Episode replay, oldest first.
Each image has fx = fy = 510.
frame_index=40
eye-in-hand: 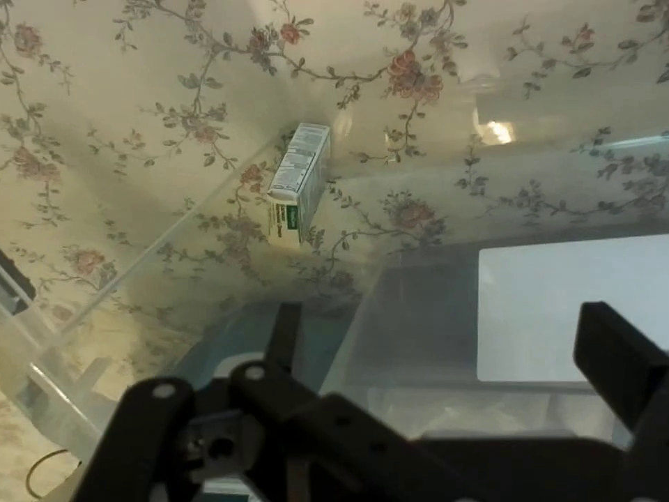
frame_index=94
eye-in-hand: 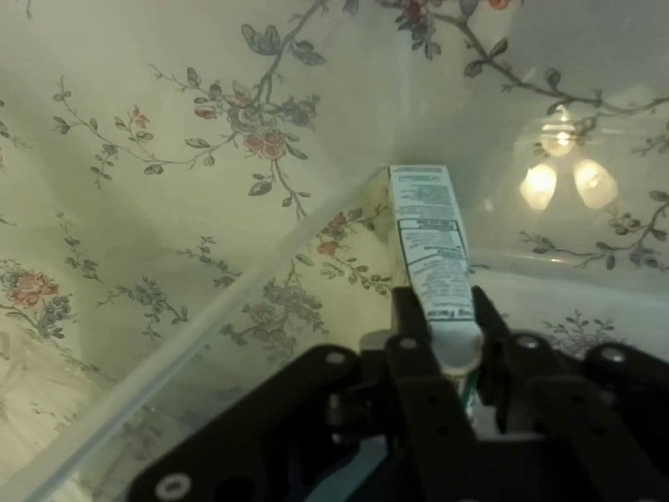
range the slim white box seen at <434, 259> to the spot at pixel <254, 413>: 0.08m.
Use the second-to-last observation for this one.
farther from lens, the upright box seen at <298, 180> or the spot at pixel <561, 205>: The spot at pixel <561, 205>.
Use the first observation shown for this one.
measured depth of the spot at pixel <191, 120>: 0.42m.
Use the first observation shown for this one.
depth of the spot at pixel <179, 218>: 0.48m.
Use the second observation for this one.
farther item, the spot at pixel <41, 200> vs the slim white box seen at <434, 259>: The spot at pixel <41, 200>.
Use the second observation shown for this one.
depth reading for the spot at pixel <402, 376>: 0.11m.
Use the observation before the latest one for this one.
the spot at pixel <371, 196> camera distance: 0.43m.
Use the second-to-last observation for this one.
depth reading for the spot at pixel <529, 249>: 0.32m.
